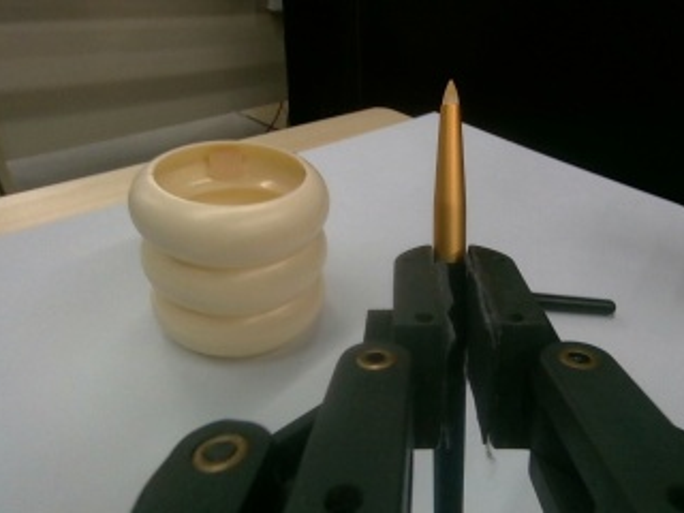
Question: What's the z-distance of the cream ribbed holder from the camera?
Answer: 230 mm.

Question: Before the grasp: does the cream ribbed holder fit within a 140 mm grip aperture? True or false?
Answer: True.

